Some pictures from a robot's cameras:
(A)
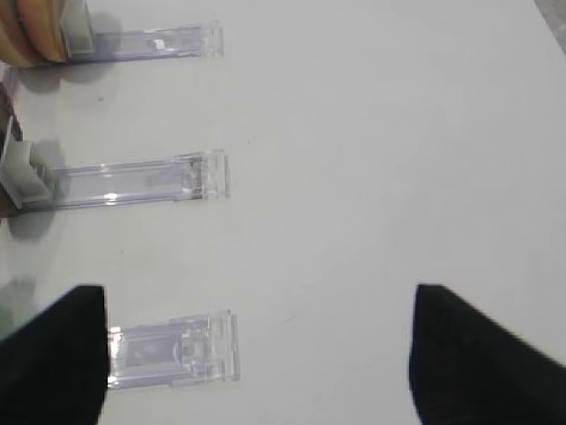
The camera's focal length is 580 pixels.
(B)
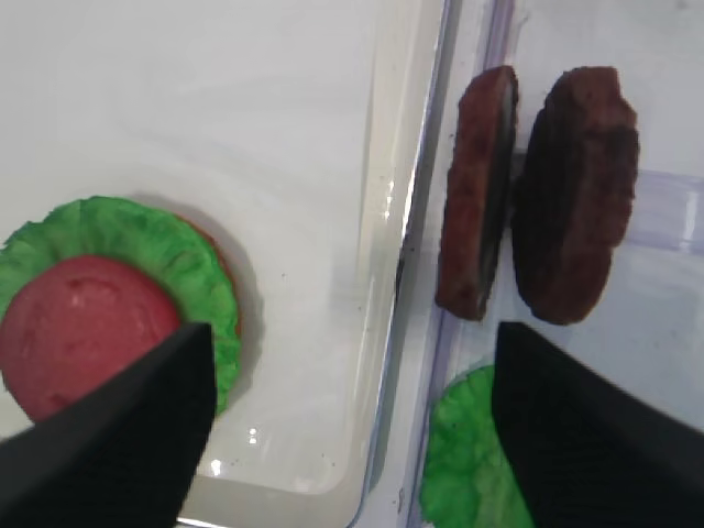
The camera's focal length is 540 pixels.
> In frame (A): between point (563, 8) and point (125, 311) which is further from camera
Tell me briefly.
Point (563, 8) is further.
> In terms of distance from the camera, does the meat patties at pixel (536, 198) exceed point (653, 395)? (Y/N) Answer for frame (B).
N
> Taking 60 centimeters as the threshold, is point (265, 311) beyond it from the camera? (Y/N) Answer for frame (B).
N
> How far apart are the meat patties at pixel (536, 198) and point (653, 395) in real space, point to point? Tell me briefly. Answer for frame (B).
Straight line: 12.3 centimeters.
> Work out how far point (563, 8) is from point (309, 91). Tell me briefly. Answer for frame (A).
Around 138.7 centimeters.
